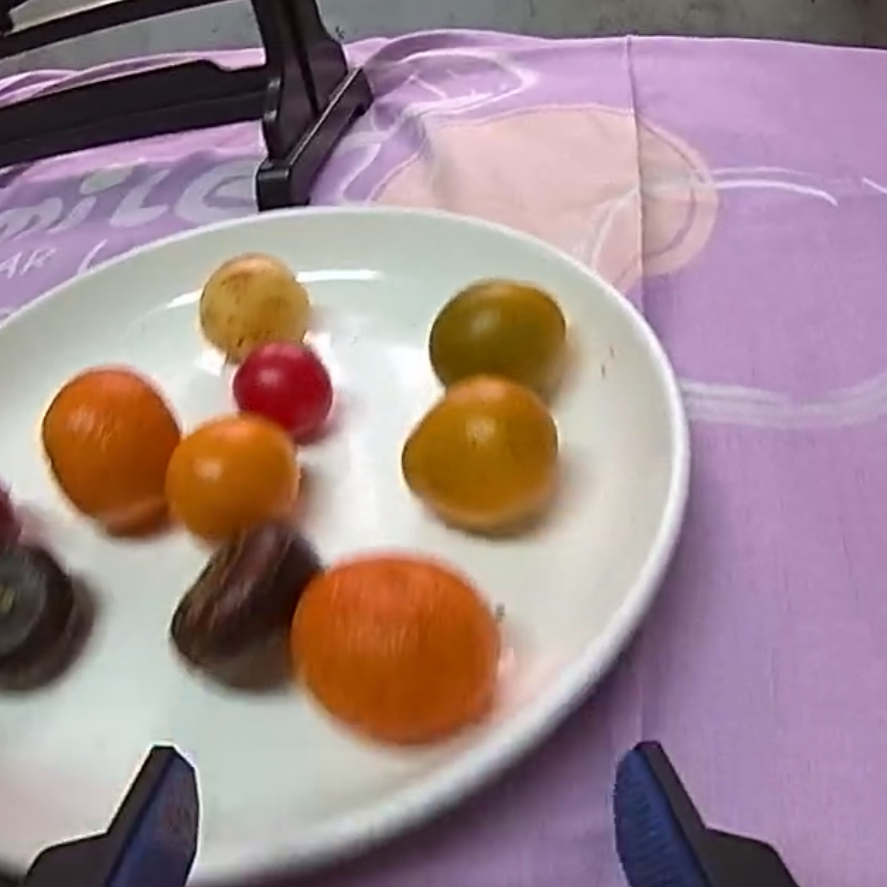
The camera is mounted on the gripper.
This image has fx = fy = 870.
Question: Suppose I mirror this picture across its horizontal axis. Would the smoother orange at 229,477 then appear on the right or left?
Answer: Left

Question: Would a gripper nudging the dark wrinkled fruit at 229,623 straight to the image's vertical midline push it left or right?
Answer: Right

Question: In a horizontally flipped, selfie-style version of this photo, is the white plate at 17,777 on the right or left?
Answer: Right

